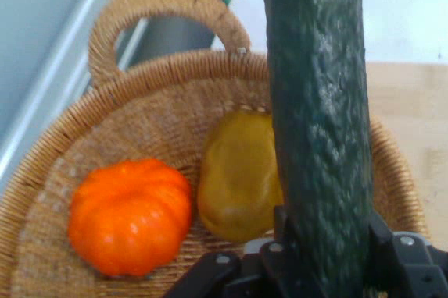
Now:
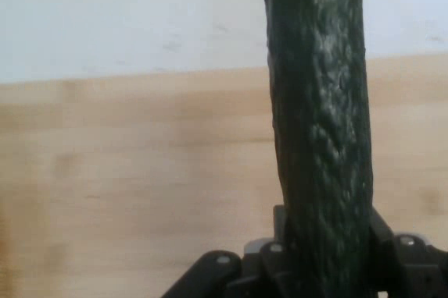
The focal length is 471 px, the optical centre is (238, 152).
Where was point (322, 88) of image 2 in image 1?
moved
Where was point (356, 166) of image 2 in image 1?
moved
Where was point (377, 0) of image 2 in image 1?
out of view
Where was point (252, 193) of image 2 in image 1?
out of view
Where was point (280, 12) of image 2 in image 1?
moved
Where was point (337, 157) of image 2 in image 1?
moved
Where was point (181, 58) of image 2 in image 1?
out of view
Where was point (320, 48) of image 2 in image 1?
moved
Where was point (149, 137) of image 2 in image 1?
out of view
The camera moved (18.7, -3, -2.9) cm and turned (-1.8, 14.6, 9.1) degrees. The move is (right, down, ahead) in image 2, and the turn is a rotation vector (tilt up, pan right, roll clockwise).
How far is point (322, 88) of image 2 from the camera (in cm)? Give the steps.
Same point in image 1: it moved, so can't triangulate
Depth ≈ 13.5 cm
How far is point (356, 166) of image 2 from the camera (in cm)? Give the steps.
Same point in image 1: it moved, so can't triangulate
Depth ≈ 14.1 cm
